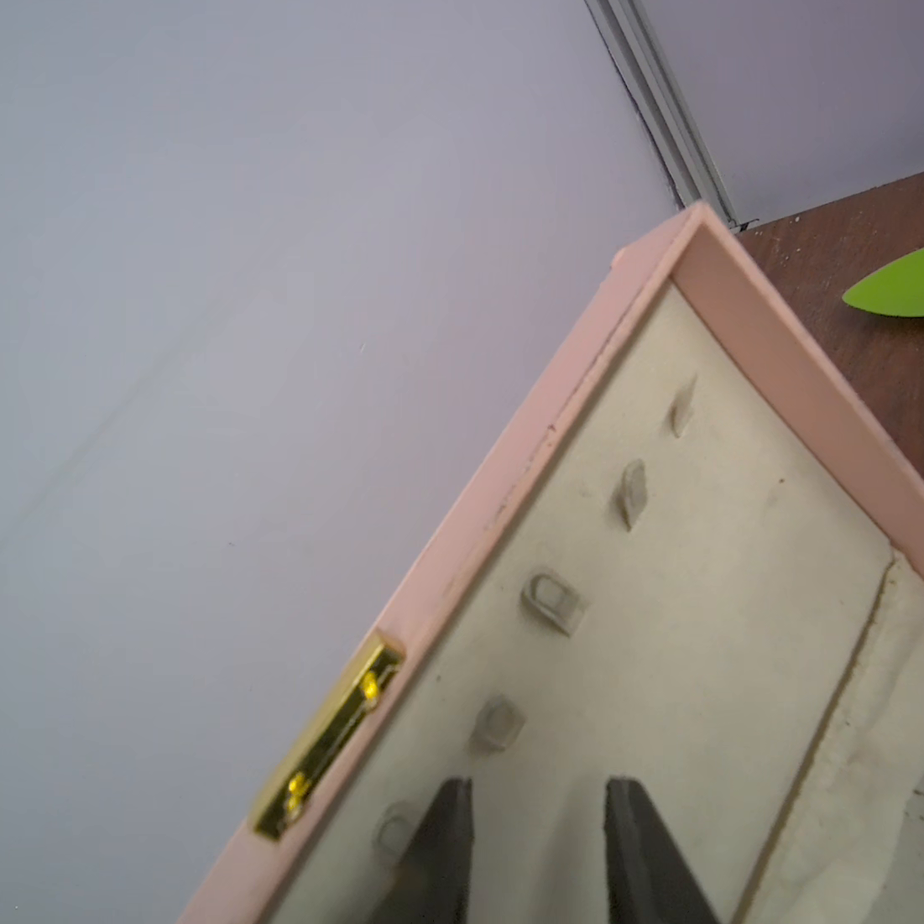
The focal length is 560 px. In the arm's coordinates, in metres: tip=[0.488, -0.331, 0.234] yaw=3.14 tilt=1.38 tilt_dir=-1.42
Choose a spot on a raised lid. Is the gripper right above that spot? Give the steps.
Raised lid: pixel (724, 622)
Spot straight below the gripper: (747, 892)
Error right in the picture ~ 0.024 m, after correcting for the viewing angle (in raw pixels, the point is left of the landing spot)
Error up in the picture ~ 0.043 m
Picture right, in the arm's axes = (cos(yaw), sin(yaw)) = (cos(3.14), sin(3.14)) = (-1.000, 0.002)
Picture up, in the arm's axes = (-sin(yaw), cos(yaw)) = (-0.002, -1.000)
Move = error right * picture right + error up * picture up = 0.024 * (-1.000, 0.002) + 0.043 * (-0.002, -1.000) = (-0.024, -0.043) m
Target = tip + move = (0.488, -0.331) + (-0.024, -0.043) = (0.464, -0.374) m
Length of the move = sqrt((-0.024)**2 + (-0.043)**2) = 0.049 m
Lined up (within 0.02 m)? 0.049 >= 0.02, so no
